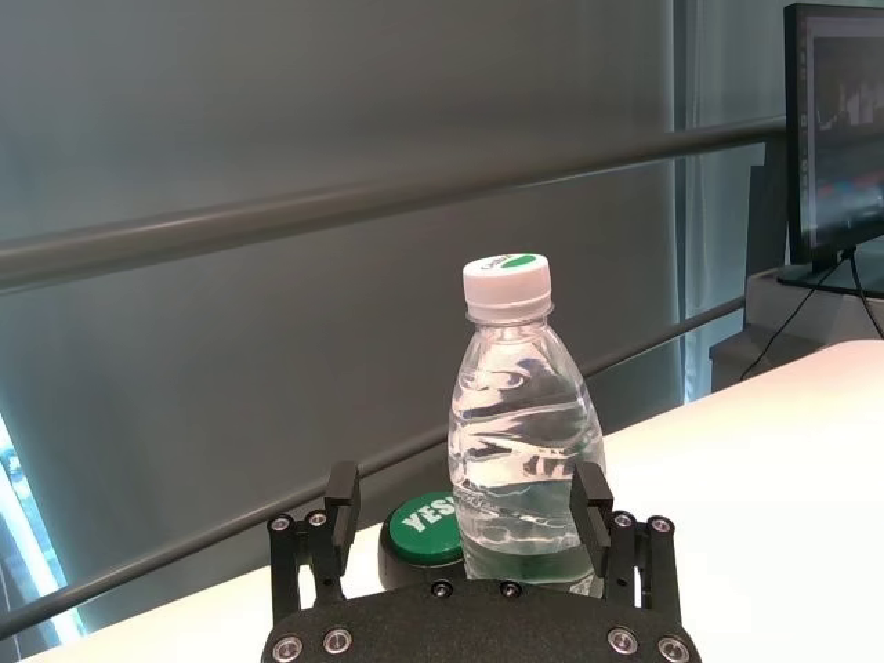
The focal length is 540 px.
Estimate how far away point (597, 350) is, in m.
1.198
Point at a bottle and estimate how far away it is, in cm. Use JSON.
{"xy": [521, 427], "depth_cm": 18.5}
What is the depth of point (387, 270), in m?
0.899
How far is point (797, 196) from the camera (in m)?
0.749
